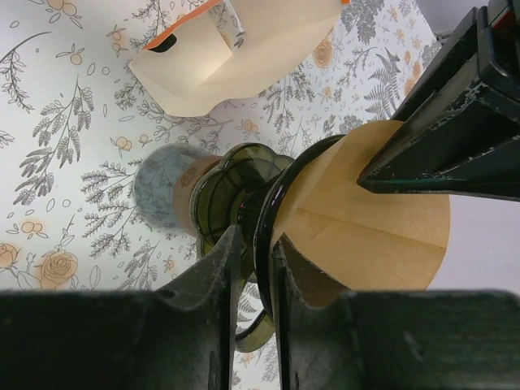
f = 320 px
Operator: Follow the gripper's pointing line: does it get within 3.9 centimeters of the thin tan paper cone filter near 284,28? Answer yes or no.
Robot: Yes
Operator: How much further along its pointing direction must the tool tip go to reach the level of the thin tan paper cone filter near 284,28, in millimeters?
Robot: Approximately 218 millimeters
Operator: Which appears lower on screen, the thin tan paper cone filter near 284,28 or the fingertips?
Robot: The fingertips
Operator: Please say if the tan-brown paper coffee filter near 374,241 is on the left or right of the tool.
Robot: Right
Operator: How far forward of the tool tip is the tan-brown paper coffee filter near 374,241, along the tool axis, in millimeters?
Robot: Approximately 11 millimeters
